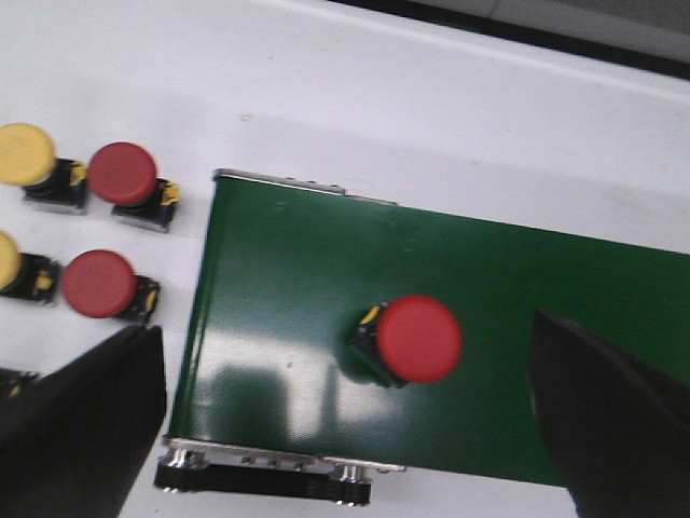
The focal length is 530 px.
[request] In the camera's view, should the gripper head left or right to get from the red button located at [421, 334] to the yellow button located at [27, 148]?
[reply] left
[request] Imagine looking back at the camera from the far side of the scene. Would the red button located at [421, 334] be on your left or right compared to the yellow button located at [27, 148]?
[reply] left
